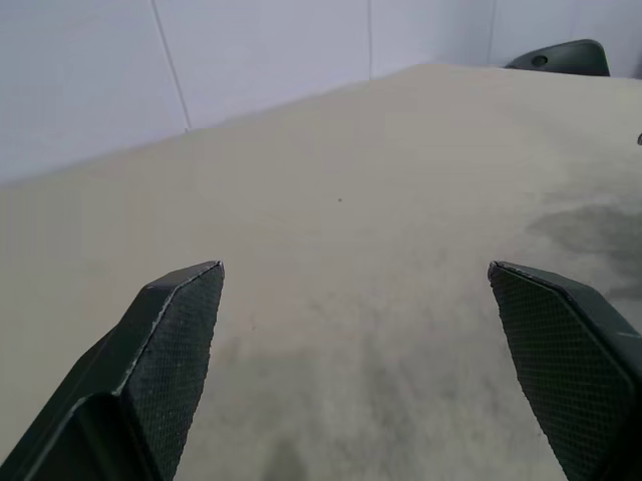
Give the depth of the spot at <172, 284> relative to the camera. 0.078 meters.
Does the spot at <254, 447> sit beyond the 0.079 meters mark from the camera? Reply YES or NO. YES.
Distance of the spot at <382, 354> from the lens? 0.205 meters.
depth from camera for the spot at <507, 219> 0.301 meters.
